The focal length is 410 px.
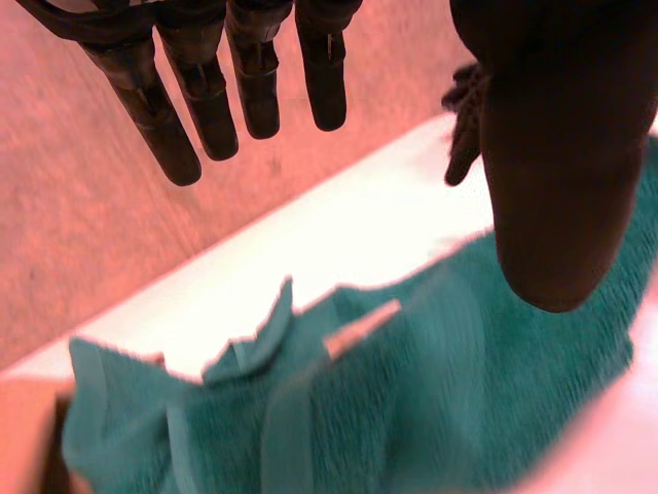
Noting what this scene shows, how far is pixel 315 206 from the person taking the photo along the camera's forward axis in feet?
2.244

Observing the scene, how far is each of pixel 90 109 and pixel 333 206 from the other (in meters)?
0.385

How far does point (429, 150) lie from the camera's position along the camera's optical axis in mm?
706

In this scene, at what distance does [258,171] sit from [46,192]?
0.329 meters

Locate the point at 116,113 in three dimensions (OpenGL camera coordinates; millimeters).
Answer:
(-323, 207, -606)

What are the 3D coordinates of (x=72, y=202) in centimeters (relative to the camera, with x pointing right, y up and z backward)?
(-37.9, 7.1, -59.0)

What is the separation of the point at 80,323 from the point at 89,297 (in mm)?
42

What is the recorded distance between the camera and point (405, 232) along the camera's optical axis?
449 mm

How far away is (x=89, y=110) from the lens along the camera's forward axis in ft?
1.924

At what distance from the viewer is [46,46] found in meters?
0.549

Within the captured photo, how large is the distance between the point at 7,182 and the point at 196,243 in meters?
0.272

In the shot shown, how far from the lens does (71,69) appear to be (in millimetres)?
567

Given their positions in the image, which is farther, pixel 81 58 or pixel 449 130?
pixel 449 130

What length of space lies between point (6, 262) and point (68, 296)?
0.090 m

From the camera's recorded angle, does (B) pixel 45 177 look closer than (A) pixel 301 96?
Yes

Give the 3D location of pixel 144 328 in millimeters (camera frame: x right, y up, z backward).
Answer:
(-232, -98, -502)

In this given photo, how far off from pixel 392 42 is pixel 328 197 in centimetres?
42.3

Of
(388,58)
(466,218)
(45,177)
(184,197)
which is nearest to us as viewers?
(466,218)

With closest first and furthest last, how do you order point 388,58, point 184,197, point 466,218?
point 466,218, point 184,197, point 388,58

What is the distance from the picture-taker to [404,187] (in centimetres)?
57.9

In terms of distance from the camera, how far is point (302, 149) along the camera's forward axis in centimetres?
79.0

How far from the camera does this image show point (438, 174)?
57.4cm
